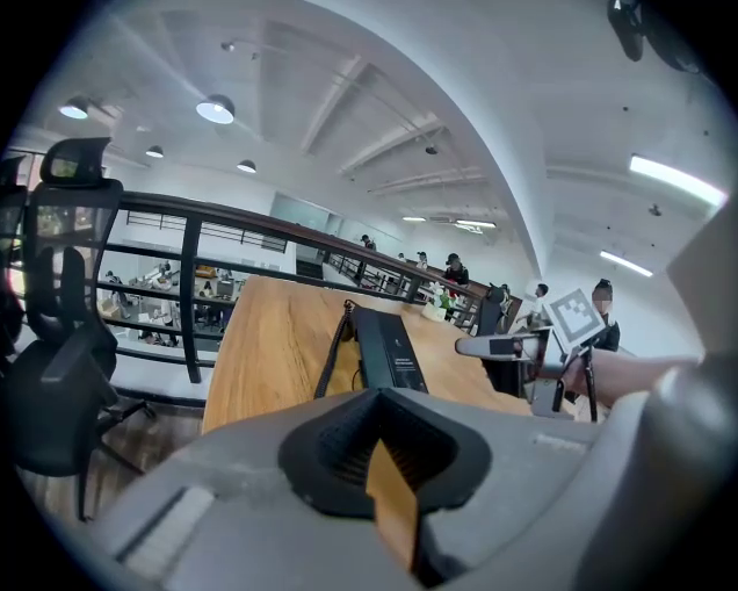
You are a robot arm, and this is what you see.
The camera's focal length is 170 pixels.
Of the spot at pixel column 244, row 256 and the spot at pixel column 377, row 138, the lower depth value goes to the spot at pixel column 377, row 138.
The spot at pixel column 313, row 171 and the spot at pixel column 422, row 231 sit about 4.35 m from each other.
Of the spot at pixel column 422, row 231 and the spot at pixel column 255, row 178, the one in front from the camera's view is the spot at pixel column 255, row 178.
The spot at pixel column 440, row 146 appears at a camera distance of 2.57 m.
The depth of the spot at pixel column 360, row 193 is 6.00 m.
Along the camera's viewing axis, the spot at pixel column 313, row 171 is 5.02 m out.
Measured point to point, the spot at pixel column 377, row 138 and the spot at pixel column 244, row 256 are 4.69 m apart.
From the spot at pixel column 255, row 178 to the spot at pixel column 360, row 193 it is 3.62 m.
